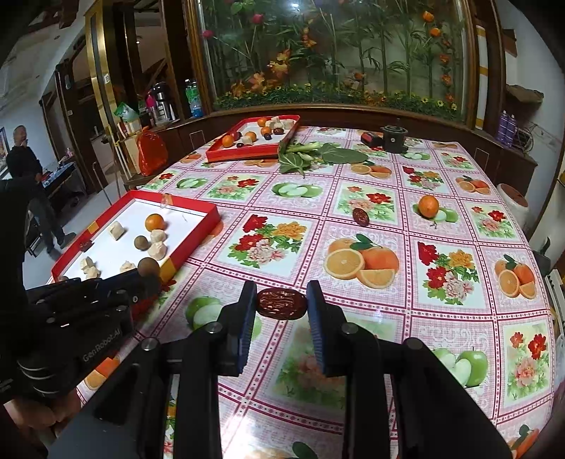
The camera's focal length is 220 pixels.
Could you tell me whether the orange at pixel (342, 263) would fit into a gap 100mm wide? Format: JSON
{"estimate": true}
